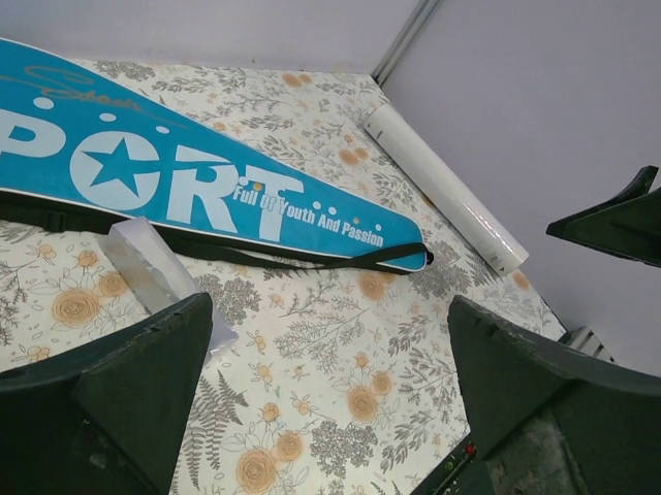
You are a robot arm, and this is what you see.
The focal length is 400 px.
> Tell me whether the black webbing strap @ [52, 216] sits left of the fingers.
Yes
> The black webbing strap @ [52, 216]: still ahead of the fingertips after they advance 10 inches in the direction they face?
No
